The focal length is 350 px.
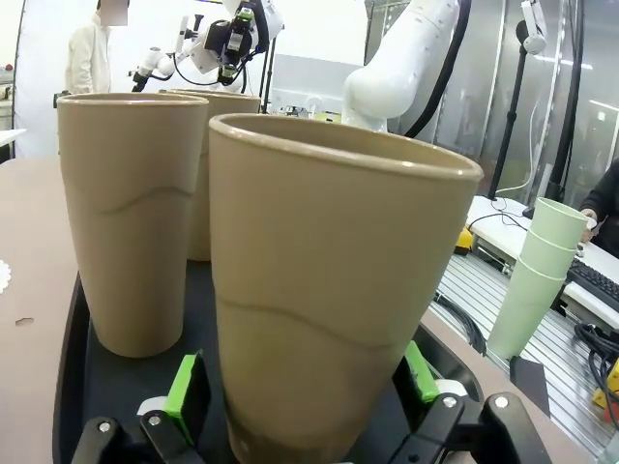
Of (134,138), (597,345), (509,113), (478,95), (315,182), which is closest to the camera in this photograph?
(315,182)

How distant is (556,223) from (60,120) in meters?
0.517

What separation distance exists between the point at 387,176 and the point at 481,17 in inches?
133.12

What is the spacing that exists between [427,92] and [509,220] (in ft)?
8.718

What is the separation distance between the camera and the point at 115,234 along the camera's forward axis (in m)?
0.153

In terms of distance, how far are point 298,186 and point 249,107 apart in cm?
24.3

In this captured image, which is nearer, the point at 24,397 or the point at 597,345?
the point at 24,397

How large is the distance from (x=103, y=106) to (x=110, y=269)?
83 mm

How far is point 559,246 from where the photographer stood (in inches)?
15.15

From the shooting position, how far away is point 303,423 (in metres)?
0.096

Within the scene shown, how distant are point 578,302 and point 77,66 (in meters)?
2.416

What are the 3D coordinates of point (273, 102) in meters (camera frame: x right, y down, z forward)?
(-0.206, -0.904, 2.219)

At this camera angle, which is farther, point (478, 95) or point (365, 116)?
point (478, 95)

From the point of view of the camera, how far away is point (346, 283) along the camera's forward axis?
2.79 inches

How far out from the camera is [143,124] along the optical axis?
5.29 inches

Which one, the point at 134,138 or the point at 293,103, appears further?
the point at 293,103

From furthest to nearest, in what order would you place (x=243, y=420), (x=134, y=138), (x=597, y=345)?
(x=597, y=345)
(x=134, y=138)
(x=243, y=420)

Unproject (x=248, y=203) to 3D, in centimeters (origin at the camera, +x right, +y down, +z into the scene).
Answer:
(-1.1, -0.7, 6.8)

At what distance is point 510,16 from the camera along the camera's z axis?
2.093m

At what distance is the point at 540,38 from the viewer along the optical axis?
0.861 meters

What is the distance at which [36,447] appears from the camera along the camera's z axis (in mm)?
119

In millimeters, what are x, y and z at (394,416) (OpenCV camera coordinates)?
(53, 105, 185)

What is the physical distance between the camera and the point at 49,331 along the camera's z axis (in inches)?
7.89
